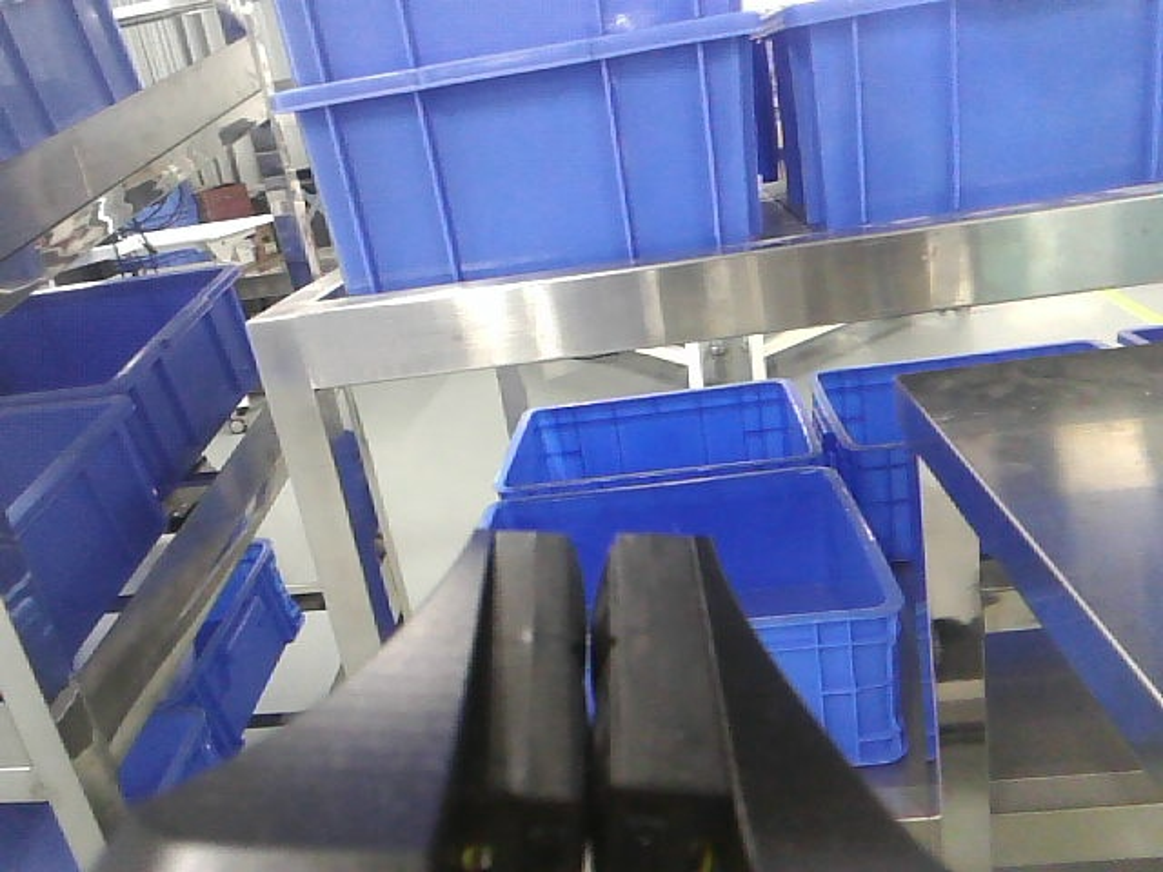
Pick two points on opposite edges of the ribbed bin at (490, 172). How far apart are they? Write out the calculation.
True size ≈ 31.6 cm
Endpoints: (326, 201), (754, 127)
Size in the image = √((754 − 326)² + (201 − 127)²) = 434 px
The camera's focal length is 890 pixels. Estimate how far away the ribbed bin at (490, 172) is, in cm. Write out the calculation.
Depth = focal length × true size / size in the image = 890 × 31.6 / 434 = 64.8 cm
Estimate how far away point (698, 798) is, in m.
0.073
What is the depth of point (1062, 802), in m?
0.756
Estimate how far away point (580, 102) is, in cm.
62.7
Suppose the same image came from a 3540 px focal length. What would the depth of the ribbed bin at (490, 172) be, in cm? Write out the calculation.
Depth = focal length × true size / size in the image = 3540 × 31.6 / 434 = 257.8 cm
